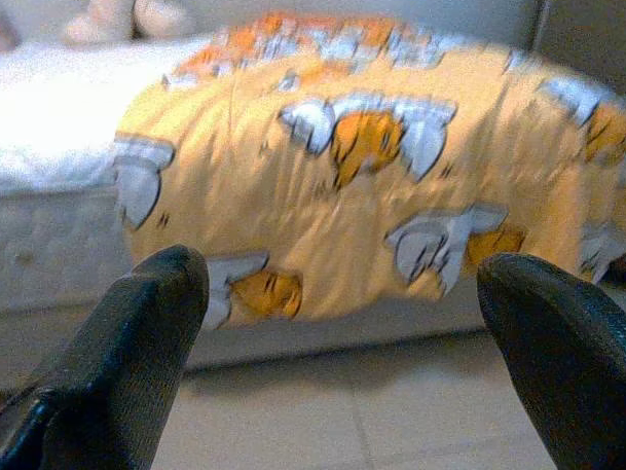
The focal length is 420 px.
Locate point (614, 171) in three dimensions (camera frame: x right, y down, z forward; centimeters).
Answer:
(55.7, -11.8, 76.4)

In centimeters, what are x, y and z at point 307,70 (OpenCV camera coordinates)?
(-1.1, -33.4, 83.5)

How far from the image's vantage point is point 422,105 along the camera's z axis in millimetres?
704

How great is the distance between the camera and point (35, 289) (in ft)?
2.399

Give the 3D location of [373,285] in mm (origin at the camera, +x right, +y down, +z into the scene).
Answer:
(109, 91, 752)

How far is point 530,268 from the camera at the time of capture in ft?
0.283

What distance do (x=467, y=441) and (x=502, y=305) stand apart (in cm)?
80.8

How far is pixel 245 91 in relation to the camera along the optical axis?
0.747 metres

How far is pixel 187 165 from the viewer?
2.159ft

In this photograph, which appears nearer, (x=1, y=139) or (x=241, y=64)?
(x=1, y=139)

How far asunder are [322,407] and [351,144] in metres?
0.518

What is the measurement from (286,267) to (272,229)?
7.6 cm

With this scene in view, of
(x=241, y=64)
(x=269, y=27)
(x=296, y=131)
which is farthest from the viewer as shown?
(x=269, y=27)

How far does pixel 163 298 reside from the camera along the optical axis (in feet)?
0.246

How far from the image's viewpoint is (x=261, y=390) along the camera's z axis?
2.840 feet

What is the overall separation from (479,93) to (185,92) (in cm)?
53.1

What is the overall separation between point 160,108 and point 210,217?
0.695 feet

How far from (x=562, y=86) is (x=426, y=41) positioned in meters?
0.411

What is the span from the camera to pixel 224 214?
26.93 inches

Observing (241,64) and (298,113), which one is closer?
(298,113)

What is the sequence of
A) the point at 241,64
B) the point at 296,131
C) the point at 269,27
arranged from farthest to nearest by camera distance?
the point at 269,27 → the point at 241,64 → the point at 296,131

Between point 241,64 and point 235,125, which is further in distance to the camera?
point 241,64

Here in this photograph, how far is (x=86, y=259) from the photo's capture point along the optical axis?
28.13 inches
